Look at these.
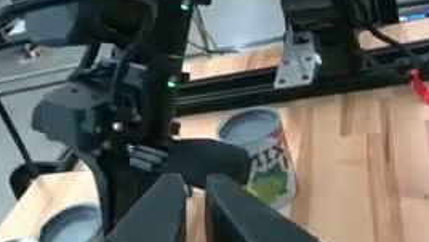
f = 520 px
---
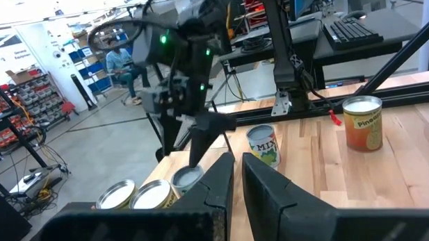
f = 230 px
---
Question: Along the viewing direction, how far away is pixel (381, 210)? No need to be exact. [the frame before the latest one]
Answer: About 0.50 metres

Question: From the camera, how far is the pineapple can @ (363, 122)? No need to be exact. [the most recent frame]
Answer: About 0.44 metres

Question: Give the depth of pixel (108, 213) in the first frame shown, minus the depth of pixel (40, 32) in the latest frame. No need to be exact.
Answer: -4.47 metres

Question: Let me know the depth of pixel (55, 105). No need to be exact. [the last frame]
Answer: About 5.18 metres

